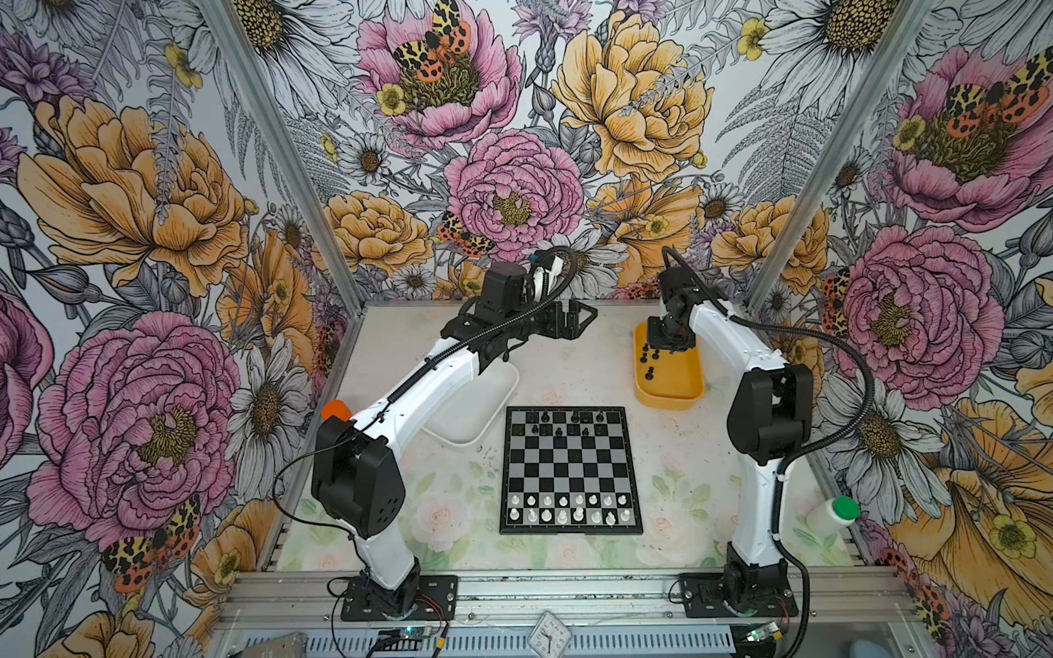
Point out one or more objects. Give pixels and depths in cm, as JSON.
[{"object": "aluminium front rail", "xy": [590, 601], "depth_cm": 76.0}, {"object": "small white clock", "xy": [549, 637], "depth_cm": 69.5}, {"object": "black and silver chessboard", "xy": [566, 470], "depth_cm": 89.4}, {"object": "white bottle green cap", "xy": [831, 517], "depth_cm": 76.6}]
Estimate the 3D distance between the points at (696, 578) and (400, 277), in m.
1.040
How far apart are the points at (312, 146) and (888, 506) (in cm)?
140.8
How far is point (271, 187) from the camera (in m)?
0.902
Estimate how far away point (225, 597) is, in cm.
74.4
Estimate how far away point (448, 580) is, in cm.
76.3
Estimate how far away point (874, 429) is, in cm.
83.8
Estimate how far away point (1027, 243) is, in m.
0.580
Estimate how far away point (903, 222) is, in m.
0.774
